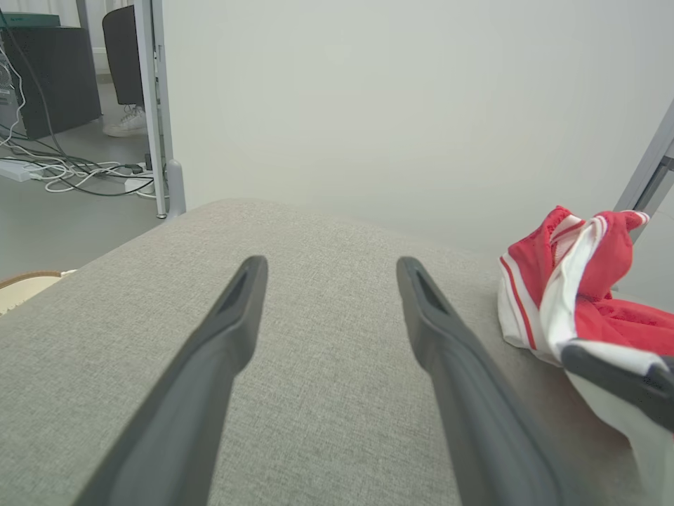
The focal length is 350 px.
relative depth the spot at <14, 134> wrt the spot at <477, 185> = 81.0 cm.
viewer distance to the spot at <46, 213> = 106.1 cm.
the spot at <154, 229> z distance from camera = 41.4 cm.
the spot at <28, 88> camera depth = 142.6 cm.
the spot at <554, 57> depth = 52.5 cm.
